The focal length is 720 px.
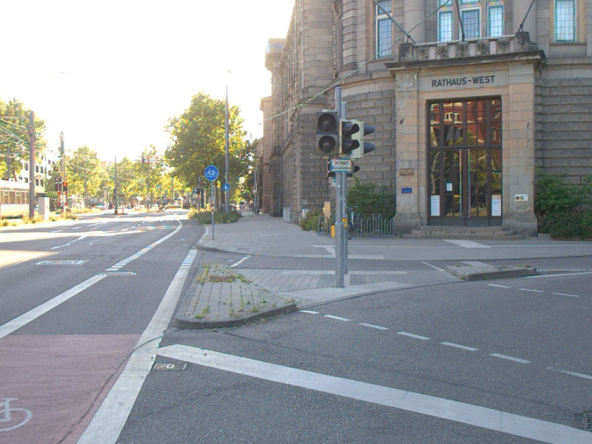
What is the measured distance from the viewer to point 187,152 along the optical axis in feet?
229

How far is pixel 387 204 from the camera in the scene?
1254 inches

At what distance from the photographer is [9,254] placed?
21.6 metres

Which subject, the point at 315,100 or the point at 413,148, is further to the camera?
the point at 315,100

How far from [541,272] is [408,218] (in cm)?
1457

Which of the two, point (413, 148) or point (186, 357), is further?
point (413, 148)

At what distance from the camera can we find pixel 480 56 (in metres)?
28.9

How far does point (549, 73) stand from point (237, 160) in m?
45.1

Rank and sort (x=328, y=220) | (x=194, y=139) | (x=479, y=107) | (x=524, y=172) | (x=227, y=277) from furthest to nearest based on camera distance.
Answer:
(x=194, y=139), (x=479, y=107), (x=328, y=220), (x=524, y=172), (x=227, y=277)

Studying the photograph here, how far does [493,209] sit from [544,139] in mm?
3422

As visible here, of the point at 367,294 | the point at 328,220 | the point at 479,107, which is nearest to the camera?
the point at 367,294

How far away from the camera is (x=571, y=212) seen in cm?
2766

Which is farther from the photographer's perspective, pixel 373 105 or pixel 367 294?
pixel 373 105

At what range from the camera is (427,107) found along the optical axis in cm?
3032

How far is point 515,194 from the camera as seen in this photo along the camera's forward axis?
2853 centimetres

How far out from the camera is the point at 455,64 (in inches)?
1142

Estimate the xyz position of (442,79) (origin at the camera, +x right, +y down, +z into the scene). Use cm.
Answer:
(606, -562, 2974)

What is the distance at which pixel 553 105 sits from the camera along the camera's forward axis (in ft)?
96.5

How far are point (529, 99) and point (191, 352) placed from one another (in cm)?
2395

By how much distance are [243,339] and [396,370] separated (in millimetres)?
1938

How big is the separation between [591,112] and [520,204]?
4817 millimetres

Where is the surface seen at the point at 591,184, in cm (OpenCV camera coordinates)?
(1202, -147, 2933)

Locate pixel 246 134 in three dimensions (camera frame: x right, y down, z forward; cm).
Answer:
(-498, -840, 7206)
